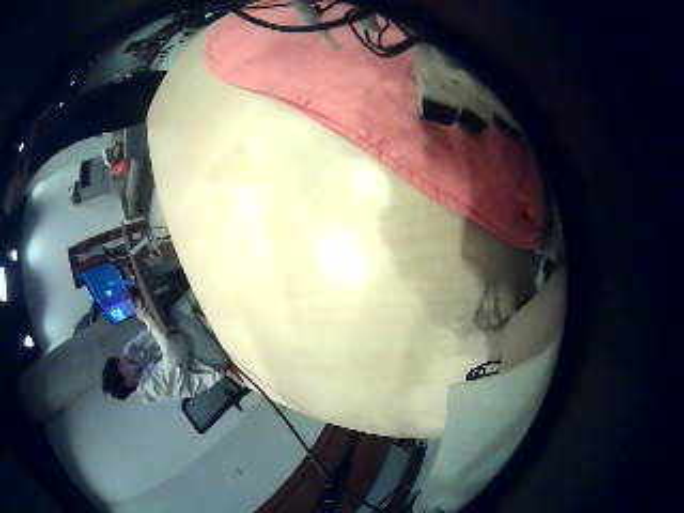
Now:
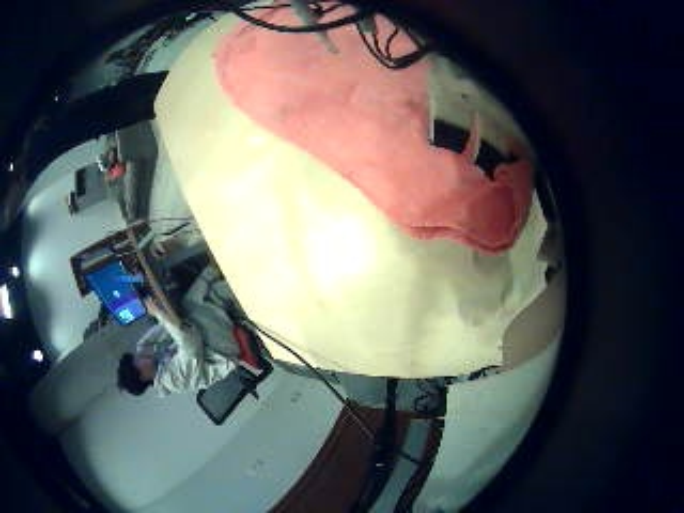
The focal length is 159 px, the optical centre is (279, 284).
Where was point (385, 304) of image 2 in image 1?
[344, 380]
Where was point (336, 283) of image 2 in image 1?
[298, 351]
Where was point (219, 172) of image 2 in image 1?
[192, 213]
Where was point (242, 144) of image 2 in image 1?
[210, 190]
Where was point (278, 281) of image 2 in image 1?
[247, 332]
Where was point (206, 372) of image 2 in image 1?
[190, 382]
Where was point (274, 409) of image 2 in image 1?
[257, 423]
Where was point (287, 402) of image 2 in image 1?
[270, 419]
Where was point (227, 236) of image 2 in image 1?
[202, 277]
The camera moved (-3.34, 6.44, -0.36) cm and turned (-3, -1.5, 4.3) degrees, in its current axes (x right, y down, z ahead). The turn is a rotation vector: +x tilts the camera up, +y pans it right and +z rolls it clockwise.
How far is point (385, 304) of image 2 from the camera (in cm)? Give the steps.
In image 1: (344, 380)
Lens distortion: too large to triangulate
Depth ≈ 14.6 cm
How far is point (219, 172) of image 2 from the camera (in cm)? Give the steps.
In image 1: (192, 213)
Lens distortion: too large to triangulate
Depth ≈ 19.0 cm
